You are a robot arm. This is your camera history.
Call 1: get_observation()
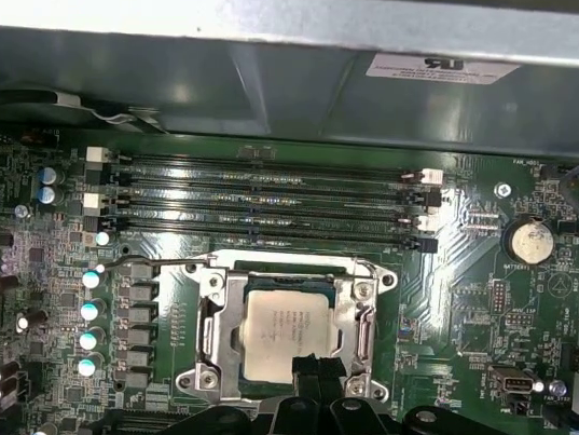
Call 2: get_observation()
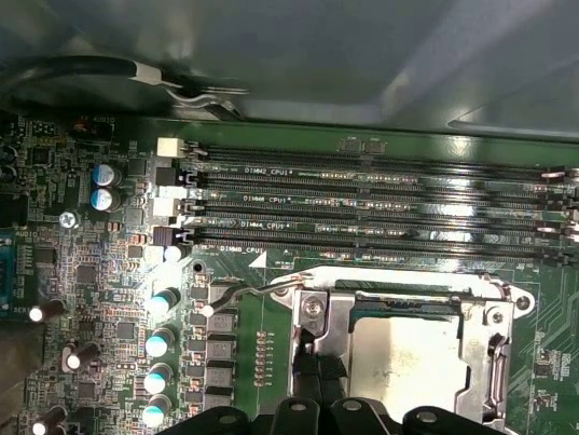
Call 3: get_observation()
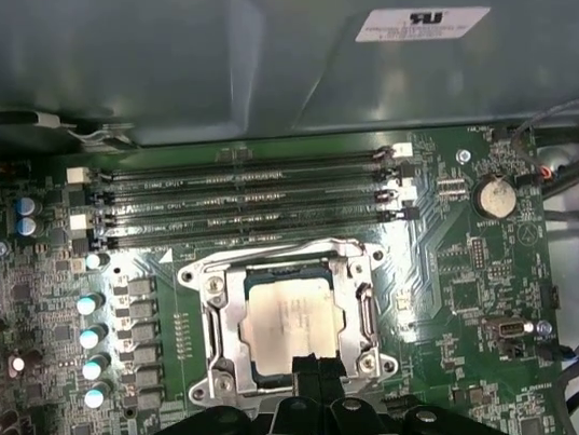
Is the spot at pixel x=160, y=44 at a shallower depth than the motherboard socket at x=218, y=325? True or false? true
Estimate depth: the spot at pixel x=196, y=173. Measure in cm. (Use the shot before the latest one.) Approximately 15.4 centimetres.
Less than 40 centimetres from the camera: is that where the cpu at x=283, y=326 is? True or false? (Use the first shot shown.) true
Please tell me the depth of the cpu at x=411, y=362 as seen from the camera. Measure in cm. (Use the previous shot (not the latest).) I'd estimate 16.0 centimetres.
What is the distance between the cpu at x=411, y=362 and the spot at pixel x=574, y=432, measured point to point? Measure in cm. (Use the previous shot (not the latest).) That's roughly 7.7 centimetres.
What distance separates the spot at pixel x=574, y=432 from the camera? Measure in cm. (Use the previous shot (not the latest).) Maybe 17.0 centimetres.
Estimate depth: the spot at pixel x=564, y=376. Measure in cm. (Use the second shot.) I'd say 16.9 centimetres.
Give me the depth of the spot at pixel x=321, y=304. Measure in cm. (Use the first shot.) 20.0 centimetres from the camera.
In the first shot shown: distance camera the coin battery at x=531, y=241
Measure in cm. About 20.1 centimetres from the camera.
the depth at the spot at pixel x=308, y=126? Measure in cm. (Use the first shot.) Looks like 17.4 centimetres.
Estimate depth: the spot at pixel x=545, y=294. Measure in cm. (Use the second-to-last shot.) 16.7 centimetres, roughly.
